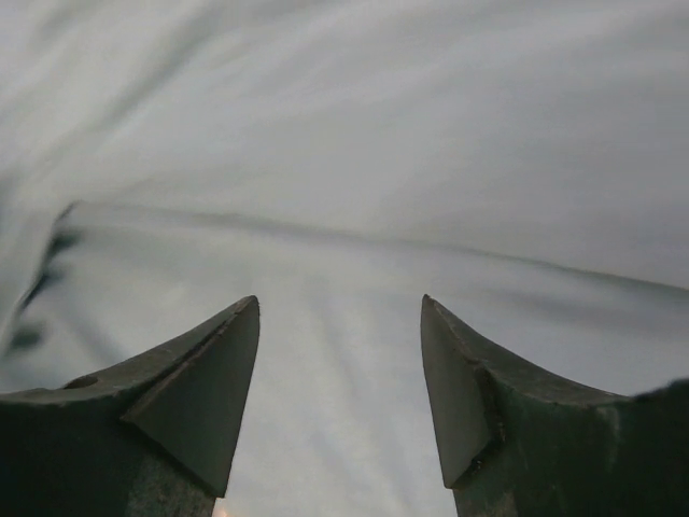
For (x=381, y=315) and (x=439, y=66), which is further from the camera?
(x=381, y=315)

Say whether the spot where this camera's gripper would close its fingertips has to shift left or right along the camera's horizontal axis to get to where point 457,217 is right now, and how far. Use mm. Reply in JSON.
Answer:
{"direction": "right", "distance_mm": 59}

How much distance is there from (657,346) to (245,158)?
9.31 inches

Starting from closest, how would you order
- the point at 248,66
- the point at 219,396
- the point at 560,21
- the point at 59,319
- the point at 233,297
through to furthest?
the point at 219,396 → the point at 560,21 → the point at 248,66 → the point at 233,297 → the point at 59,319

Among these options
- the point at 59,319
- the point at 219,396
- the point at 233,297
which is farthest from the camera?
the point at 59,319

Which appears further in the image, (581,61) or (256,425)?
(256,425)

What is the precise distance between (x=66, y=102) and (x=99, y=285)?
0.118m

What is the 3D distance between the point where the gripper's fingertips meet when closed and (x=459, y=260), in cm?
9.6

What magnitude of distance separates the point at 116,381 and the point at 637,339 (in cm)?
22.6

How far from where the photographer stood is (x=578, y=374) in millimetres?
217

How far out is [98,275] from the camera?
0.920 ft

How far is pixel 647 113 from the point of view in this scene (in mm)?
190

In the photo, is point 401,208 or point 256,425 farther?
point 256,425

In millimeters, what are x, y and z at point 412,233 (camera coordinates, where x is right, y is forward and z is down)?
(32, 226, -12)

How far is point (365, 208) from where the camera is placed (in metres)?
0.230

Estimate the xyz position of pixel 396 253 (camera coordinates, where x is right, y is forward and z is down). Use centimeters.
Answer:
(2.4, 23.0, -0.1)

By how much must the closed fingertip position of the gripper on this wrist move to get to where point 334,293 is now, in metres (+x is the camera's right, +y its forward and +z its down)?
(-0.006, 0.094, 0.003)

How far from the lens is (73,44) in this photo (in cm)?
25.7

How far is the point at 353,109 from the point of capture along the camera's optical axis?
22.3cm

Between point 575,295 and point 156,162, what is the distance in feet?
0.815

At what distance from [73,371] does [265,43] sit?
10.29 inches

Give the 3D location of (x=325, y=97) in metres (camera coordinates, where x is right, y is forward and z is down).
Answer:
(-0.015, 0.225, -0.085)

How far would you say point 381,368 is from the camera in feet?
0.801

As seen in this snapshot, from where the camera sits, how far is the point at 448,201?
21.9 cm

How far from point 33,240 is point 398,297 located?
0.244 m

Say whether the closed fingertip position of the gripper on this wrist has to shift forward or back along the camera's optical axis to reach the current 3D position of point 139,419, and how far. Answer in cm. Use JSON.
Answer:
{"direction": "back", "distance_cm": 8.1}

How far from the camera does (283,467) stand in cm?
27.4
